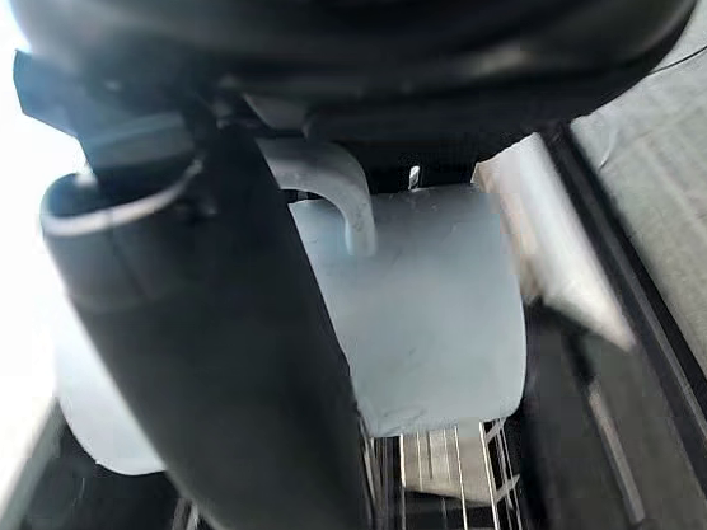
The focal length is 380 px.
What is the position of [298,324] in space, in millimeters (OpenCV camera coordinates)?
(-8, 9, 55)

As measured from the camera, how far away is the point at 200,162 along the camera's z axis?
45 mm

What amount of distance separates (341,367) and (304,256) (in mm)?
22

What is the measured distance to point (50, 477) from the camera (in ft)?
0.860

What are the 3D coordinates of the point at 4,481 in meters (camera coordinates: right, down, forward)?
(-0.221, 0.137, 0.239)

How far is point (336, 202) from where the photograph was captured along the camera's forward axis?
0.084 metres

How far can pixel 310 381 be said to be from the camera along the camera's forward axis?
5.7 centimetres

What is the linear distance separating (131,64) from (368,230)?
0.058 metres

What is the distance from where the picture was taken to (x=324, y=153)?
0.075 meters

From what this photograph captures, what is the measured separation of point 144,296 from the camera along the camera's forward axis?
0.147 feet

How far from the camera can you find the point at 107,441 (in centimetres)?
10.7

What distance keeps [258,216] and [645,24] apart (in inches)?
2.01

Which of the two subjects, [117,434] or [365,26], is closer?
[365,26]

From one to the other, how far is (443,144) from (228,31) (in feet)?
0.148

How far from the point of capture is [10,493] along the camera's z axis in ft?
0.788

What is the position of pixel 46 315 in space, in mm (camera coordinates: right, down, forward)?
(-78, 13, 99)

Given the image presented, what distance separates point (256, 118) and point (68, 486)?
33.5cm

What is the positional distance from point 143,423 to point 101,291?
0.81 inches

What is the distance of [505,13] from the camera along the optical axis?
4.2 centimetres

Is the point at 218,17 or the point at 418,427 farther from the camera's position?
the point at 418,427

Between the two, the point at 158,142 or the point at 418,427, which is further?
the point at 418,427
